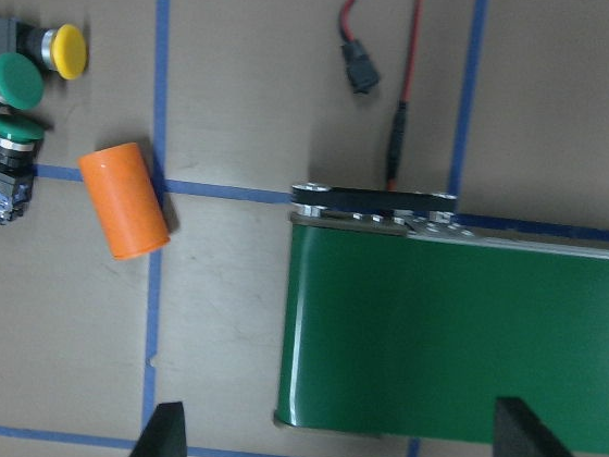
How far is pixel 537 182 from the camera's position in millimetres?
415

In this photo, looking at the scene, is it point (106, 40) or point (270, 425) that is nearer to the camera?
point (106, 40)

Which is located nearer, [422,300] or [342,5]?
[422,300]

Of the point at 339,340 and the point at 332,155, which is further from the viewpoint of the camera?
the point at 332,155

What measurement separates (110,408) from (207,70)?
305mm

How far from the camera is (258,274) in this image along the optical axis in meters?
0.424

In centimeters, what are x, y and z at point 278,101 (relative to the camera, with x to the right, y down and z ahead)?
(-2.0, -10.0, 39.6)

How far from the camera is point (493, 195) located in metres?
0.416

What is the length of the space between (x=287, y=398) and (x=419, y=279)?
12.9 centimetres

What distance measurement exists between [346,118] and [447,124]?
8.1 cm

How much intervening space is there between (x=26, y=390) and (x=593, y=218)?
50.9 cm

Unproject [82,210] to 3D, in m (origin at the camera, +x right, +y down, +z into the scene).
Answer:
(-0.183, -0.015, 0.413)

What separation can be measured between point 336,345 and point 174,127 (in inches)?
8.29

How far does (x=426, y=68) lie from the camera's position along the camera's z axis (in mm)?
394

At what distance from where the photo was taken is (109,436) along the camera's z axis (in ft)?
1.483

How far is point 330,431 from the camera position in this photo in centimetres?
37.2

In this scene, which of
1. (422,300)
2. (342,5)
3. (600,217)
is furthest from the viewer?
(600,217)

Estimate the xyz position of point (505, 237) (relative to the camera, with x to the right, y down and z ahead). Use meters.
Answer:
(0.167, 0.008, 0.423)

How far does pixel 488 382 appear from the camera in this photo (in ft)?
1.207

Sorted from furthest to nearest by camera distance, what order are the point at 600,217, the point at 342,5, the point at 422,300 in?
1. the point at 600,217
2. the point at 342,5
3. the point at 422,300

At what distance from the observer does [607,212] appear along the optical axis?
422mm

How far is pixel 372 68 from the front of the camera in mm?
381

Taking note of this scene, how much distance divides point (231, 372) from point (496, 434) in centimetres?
32.8
